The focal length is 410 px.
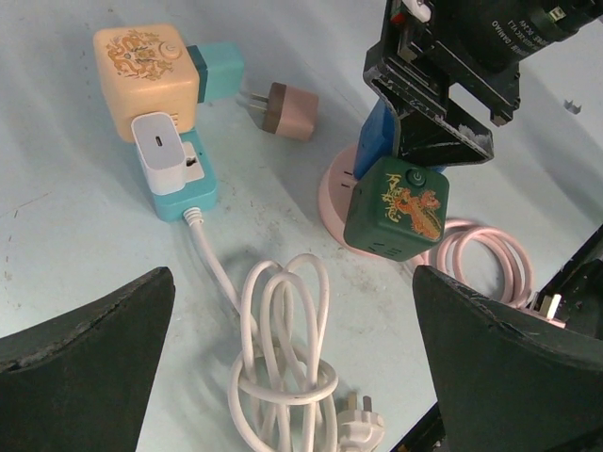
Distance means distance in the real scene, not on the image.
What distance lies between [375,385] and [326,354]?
1.80 inches

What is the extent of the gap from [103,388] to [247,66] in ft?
1.177

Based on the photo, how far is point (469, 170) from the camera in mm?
415

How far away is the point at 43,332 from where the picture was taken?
8.6cm

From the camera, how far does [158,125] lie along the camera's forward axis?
269 millimetres

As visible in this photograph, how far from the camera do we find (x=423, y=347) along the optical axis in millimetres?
336

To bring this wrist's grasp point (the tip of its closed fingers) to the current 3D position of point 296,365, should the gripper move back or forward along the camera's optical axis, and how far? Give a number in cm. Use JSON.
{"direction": "forward", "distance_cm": 12.7}

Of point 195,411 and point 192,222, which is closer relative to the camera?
point 195,411

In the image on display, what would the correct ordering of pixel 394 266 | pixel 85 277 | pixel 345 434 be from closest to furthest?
pixel 345 434
pixel 85 277
pixel 394 266

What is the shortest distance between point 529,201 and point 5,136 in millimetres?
485

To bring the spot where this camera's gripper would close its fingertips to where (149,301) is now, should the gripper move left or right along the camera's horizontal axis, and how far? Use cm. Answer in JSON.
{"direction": "left", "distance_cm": 4.3}

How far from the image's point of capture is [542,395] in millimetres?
72

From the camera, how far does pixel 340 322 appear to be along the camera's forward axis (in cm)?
32.7

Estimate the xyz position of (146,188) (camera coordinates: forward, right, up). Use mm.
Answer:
(328, -126, 30)

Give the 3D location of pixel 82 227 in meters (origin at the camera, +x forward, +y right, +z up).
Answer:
(0.305, -0.166, -0.001)

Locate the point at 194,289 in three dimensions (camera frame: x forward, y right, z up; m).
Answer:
(0.309, -0.082, -0.049)

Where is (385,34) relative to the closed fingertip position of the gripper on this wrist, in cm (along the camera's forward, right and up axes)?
(7.1, 4.9, 12.3)

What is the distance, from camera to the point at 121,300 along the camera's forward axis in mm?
106

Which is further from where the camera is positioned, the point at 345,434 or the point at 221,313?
the point at 221,313

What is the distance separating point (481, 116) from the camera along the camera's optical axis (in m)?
0.449

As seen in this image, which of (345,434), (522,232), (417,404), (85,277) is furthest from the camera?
(522,232)

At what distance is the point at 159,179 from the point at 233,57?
0.113 m

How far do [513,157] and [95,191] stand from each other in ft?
1.355

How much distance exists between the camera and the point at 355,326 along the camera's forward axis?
329 mm

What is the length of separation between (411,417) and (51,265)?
29.4 cm

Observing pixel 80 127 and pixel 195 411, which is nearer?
pixel 195 411

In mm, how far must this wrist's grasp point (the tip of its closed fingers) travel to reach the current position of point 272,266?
165
